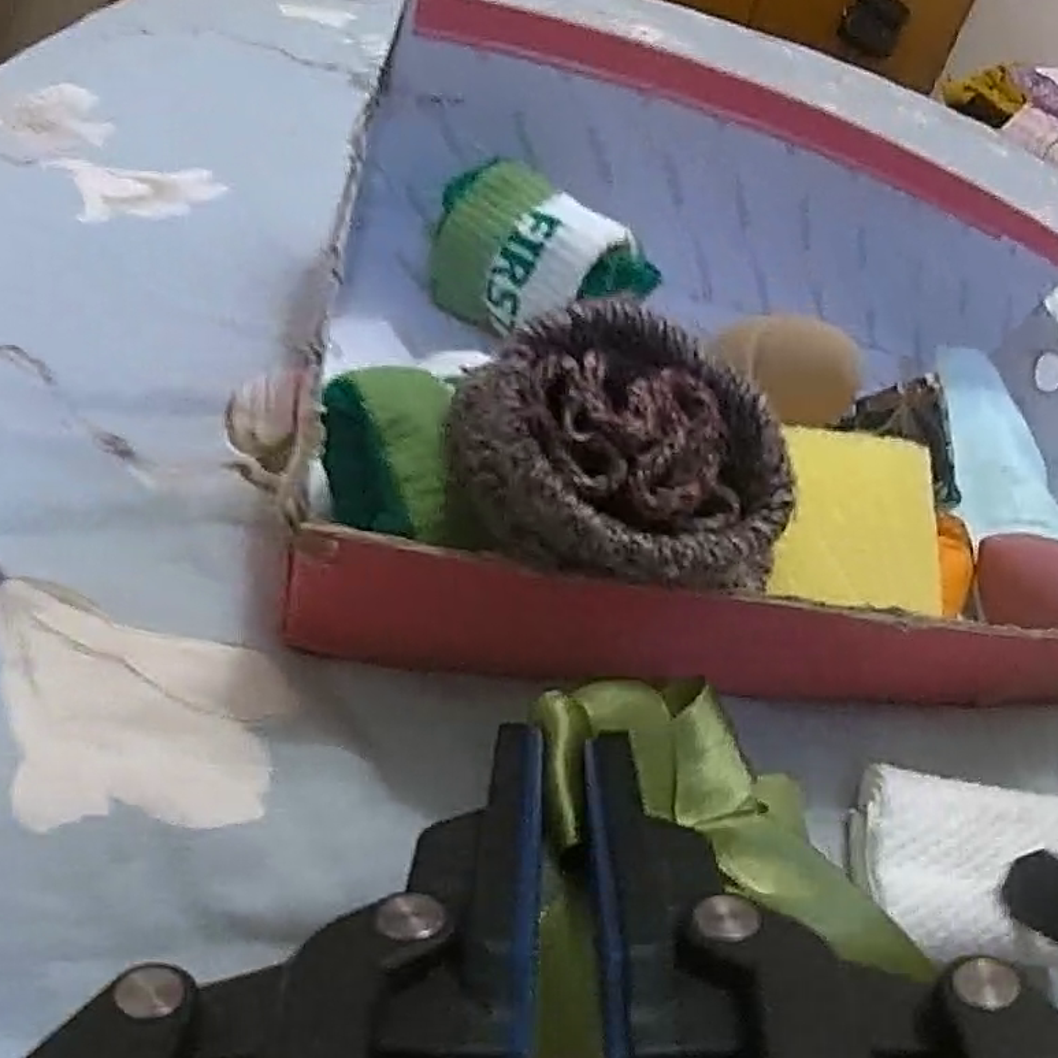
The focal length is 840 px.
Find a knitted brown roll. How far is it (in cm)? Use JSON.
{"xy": [620, 457], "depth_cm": 14.1}
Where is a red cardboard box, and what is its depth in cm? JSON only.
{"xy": [695, 635], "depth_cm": 17.4}
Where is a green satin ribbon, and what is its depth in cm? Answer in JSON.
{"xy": [695, 779], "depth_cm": 12.9}
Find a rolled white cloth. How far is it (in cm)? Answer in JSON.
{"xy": [969, 847], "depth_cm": 17.2}
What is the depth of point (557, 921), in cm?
10.4
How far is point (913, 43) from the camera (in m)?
2.498
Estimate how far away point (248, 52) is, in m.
0.408
